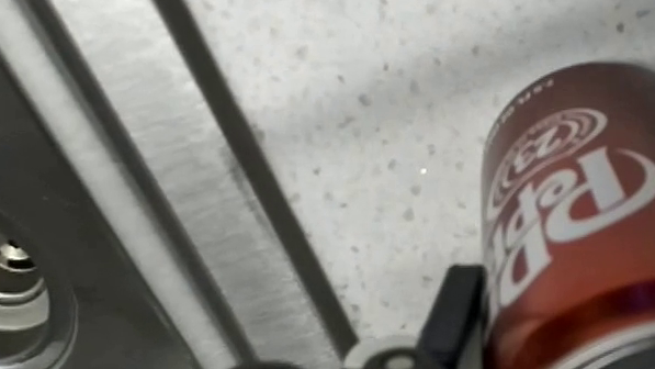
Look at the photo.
Depth estimate for the spot at (20, 359), please. No need to be exact. Say it as you would aloud. forty-four centimetres
From where this photo was taken, how far away is the spot at (270, 194)? No need to be exact. Say it as you would aloud. twenty-one centimetres
Between the spot at (294, 226) and the spot at (555, 260), which is nearer the lens? the spot at (555, 260)
How far into the scene is the spot at (576, 325), counting from the camera? No need to be exact. Say it as you would aloud. twelve centimetres
Estimate the distance from the camera to the spot at (452, 305). No need to be exact. Say it as you would aloud. fifteen centimetres
From the spot at (452, 305), how far is the spot at (576, 325)? No need to be exact. Say it as you would aloud. four centimetres
I'd like the distance from the camera to the spot at (174, 282). No need to be exact. Say it as you would aloud. twenty-three centimetres
I'm wondering how far the spot at (555, 260) is from the spot at (174, 282). No need to be exact. Say it as you would aloud. thirteen centimetres
